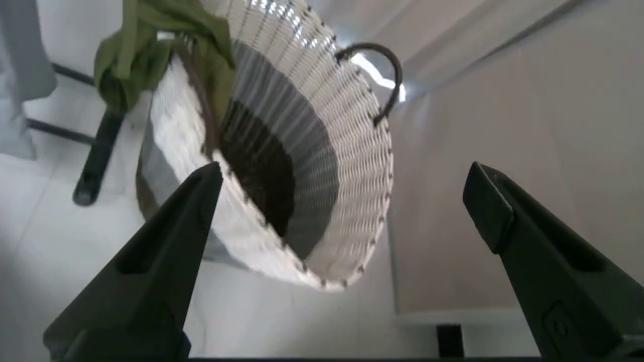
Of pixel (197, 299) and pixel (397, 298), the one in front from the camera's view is pixel (197, 299).
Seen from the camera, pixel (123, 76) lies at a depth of 37.1 cm.
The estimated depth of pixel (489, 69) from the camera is 108.4 cm.
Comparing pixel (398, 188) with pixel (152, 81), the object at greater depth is pixel (398, 188).
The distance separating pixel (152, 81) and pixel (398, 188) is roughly 96.5 cm.
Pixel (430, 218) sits 108.0 cm from the camera.
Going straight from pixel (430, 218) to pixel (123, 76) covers 95.8 cm.
